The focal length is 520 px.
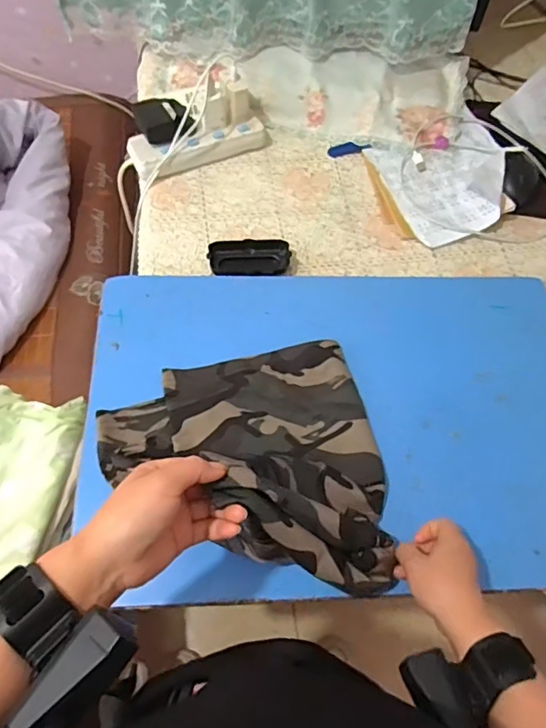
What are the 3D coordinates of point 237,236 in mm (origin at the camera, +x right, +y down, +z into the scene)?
(-52, -185, 759)

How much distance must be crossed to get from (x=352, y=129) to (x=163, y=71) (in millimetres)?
340

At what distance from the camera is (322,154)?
850 millimetres

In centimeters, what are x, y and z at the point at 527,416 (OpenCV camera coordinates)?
(30.7, 6.3, 63.2)

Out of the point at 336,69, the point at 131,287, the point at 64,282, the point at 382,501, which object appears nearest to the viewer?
the point at 382,501

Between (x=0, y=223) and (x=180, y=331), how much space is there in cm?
62.7

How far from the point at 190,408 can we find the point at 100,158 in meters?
0.93

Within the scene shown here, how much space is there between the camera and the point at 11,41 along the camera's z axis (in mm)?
1277

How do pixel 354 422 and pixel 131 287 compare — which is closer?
pixel 354 422

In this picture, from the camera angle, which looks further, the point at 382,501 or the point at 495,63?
the point at 495,63

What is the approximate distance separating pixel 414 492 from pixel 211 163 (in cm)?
57.0

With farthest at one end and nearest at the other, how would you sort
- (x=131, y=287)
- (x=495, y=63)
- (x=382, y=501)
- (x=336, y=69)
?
(x=495, y=63), (x=336, y=69), (x=131, y=287), (x=382, y=501)

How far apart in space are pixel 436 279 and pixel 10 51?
4.061 ft

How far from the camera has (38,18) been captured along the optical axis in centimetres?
116.3

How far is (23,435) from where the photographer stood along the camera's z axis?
77.2cm

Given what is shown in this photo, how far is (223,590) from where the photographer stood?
20.94 inches

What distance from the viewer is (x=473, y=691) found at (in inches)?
15.11

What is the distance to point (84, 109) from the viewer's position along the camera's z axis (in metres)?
1.29

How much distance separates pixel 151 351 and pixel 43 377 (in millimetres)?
440

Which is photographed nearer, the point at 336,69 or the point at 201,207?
the point at 201,207

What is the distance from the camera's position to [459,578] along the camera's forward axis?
1.520ft

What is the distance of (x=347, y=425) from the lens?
1.984ft

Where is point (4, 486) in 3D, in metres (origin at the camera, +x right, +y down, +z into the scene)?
(-0.374, 0.171, 0.731)
